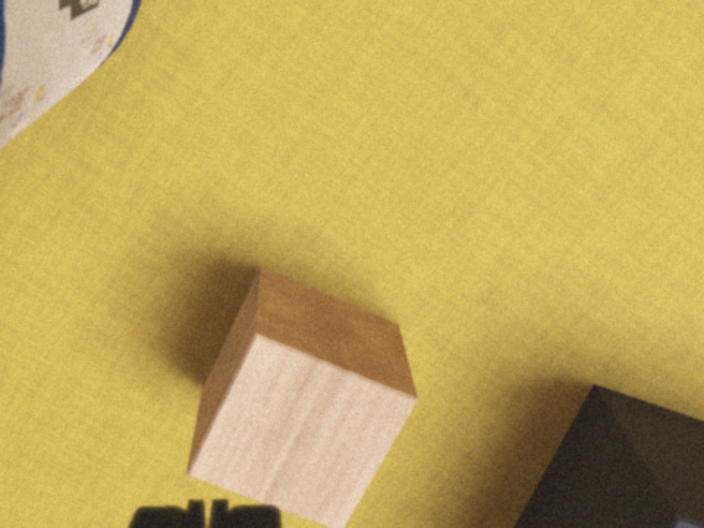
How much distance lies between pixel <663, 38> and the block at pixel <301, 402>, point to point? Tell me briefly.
Somewhere around 11.6 cm.

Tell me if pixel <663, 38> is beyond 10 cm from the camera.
yes

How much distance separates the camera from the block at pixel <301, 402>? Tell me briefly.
Approximately 19.3 cm.

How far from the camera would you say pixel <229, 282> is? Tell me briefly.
Estimated at 22.3 cm.

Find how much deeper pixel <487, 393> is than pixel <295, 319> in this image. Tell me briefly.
Close to 3.6 cm.

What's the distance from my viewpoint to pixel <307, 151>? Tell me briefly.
Estimated at 21.2 cm.

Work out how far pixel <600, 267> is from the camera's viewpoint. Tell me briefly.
Close to 22.7 cm.

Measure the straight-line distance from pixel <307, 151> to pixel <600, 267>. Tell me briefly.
Approximately 7.9 cm.

